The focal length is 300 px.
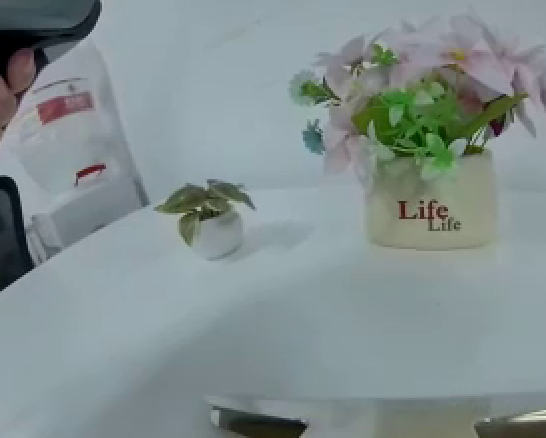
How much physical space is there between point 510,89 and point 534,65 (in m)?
0.060

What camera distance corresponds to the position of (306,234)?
0.337 m

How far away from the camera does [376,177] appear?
234mm

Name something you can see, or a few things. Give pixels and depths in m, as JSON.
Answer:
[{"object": "wide straight blade", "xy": [390, 436], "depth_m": 0.079}]

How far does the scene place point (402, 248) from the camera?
0.810 ft

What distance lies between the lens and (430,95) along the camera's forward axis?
0.160 meters

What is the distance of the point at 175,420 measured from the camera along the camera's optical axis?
14.5cm

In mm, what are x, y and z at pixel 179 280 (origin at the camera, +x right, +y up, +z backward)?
(-95, -58, -315)

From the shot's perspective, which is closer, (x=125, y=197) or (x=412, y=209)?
(x=412, y=209)

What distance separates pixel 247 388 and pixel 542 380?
15.5cm

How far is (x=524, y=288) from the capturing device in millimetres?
152

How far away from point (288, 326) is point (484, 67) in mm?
195

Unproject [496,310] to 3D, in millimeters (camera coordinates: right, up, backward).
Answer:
(133, -51, -143)

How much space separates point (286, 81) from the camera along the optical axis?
0.571 meters

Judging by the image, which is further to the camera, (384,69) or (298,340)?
(384,69)

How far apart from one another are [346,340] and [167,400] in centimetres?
11.1

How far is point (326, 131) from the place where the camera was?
9.01 inches
